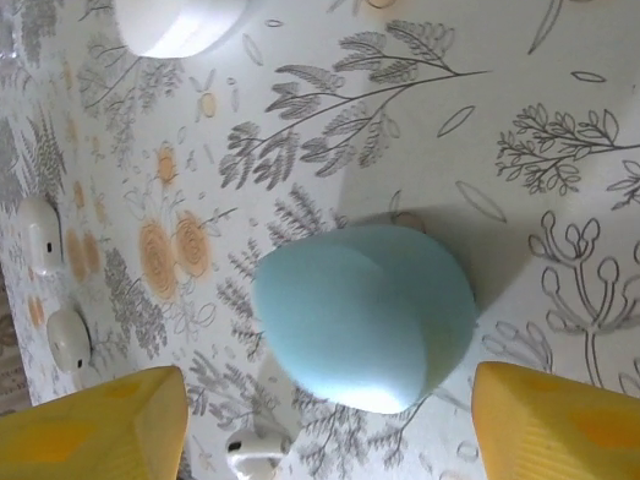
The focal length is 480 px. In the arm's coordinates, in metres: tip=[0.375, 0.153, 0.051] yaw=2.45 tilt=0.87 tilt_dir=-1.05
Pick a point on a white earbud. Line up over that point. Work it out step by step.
White earbud: at (253, 454)
Going straight down, the gripper lands at: (362, 372)
Offset right in the image: about -0.075 m
Offset up in the image: about -0.070 m
Image right, in the arm's axes = (cos(yaw), sin(yaw)) = (cos(2.45), sin(2.45)) = (-0.770, 0.638)
Image up, in the arm's axes = (-sin(yaw), cos(yaw)) = (-0.638, -0.770)
Move = offset right * image right + offset up * image up = -0.075 * (-0.770, 0.638) + (-0.070) * (-0.638, -0.770) = (0.102, 0.006) m
Goal = tip + move = (0.375, 0.153) + (0.102, 0.006) = (0.477, 0.159) m
Distance to move = sqrt(0.102^2 + 0.006^2) = 0.102 m
Lined up to begin with (within 0.02 m)? 0.102 >= 0.02, so no
